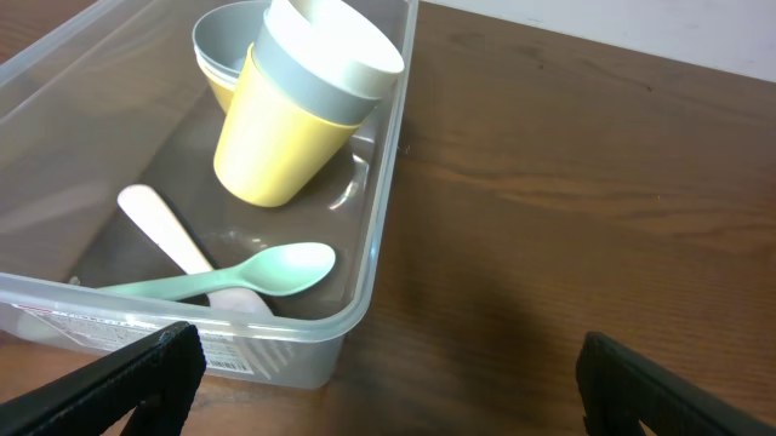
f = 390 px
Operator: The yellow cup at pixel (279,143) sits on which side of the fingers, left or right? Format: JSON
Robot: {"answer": "left"}
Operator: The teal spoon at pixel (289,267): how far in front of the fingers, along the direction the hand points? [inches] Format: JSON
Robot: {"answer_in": 5}
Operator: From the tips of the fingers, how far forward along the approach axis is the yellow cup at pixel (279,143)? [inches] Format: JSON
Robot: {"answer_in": 6}
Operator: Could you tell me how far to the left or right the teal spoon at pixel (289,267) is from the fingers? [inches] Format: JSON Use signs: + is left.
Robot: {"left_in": 2}
